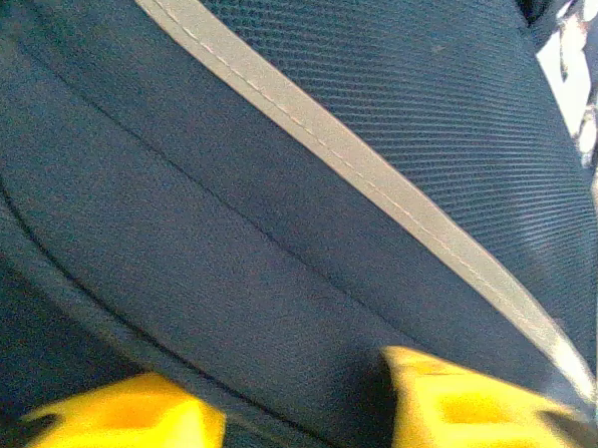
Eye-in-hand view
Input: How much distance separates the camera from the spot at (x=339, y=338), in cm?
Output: About 8.8 cm.
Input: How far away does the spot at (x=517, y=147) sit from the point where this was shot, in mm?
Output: About 142 mm.
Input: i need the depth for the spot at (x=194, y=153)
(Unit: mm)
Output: About 83 mm.
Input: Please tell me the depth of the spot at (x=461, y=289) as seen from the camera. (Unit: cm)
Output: About 12.2 cm.
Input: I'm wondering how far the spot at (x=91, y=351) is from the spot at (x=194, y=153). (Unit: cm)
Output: About 4.3 cm.
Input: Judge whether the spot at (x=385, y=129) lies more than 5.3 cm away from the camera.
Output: Yes.
